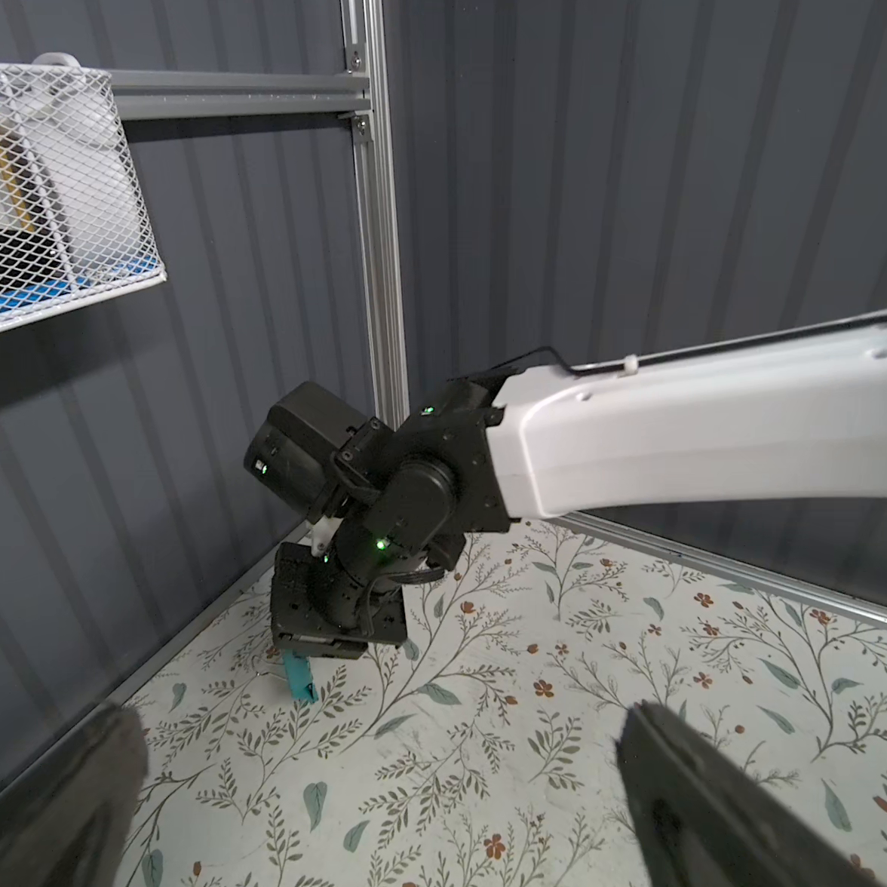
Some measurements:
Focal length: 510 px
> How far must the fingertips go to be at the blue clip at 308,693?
Approximately 38.8cm
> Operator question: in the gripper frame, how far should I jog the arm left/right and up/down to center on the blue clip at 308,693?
5.9cm left; 29.8cm down
